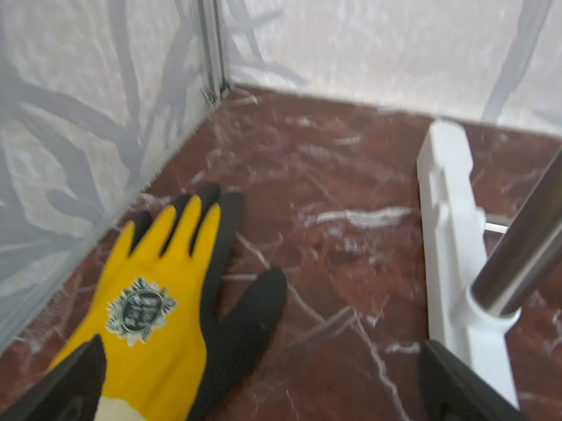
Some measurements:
[request] Operator check: the yellow-and-black glove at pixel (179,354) left or right of TCP?
[reply] Left
[request] How far must I push the gripper forward so the fingertips line up with the yellow-and-black glove?
[reply] 6.2 centimeters
